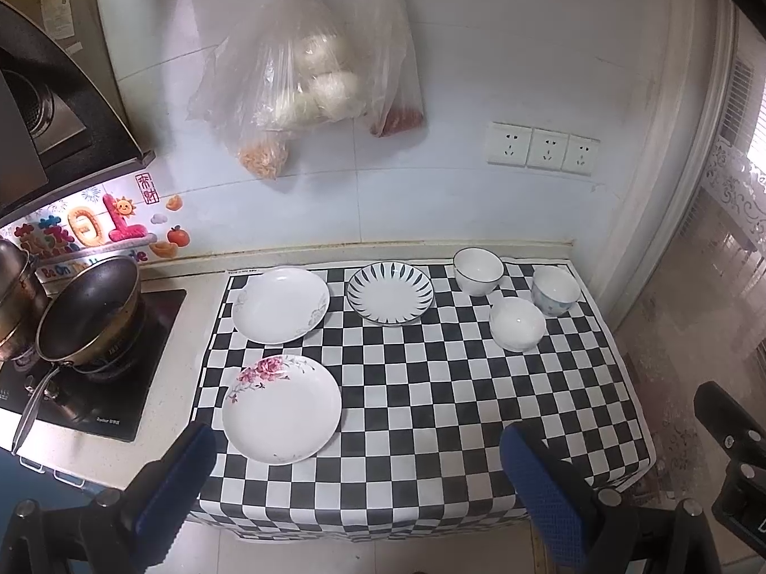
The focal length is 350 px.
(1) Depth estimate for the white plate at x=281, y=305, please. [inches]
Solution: Approximately 29.6 inches
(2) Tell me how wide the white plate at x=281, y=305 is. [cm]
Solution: Approximately 22.1 centimeters
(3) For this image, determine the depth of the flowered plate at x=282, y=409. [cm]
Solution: Approximately 59.1 centimeters
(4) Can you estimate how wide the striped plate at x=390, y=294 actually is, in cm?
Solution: Approximately 19.5 centimeters
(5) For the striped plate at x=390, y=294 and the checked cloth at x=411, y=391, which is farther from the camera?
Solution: The striped plate
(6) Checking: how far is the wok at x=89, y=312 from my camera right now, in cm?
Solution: Approximately 76.4 centimeters
